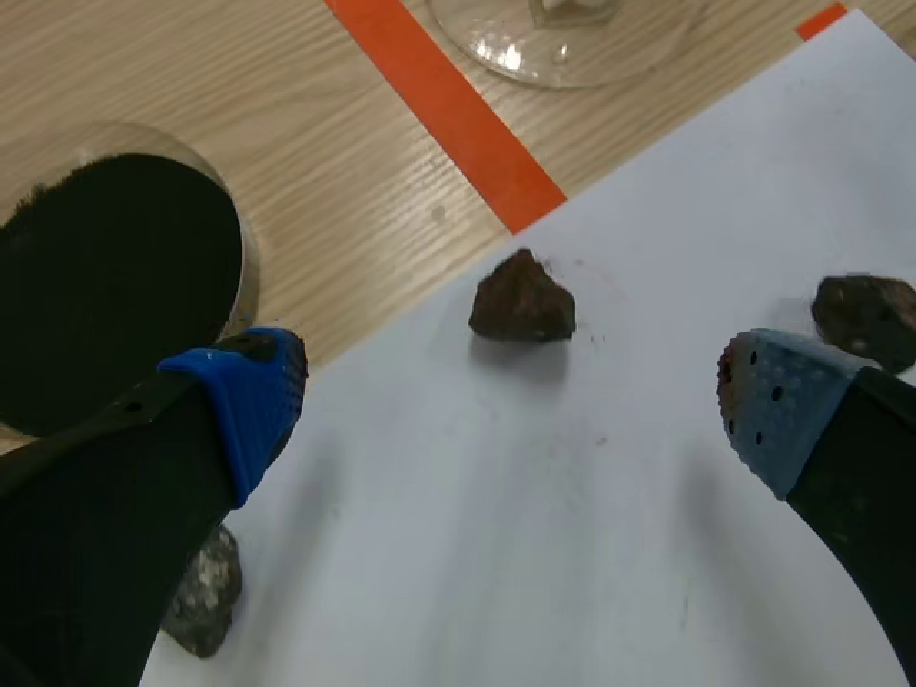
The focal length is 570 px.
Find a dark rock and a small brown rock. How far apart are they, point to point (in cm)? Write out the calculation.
Dark rock: pixel (198, 619), depth ≈ 11.7 cm
Small brown rock: pixel (520, 304), depth ≈ 13.2 cm
Offset across the image ≈ 9.6 cm
Depth offset = 13.2 − 11.7 = 1.5 cm
Distance = √(offset across the image² + depth offset²) = √(9.6² + 1.5²) = 9.7 cm
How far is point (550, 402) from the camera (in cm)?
14.6
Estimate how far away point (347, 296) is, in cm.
15.4
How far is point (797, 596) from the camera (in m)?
0.134
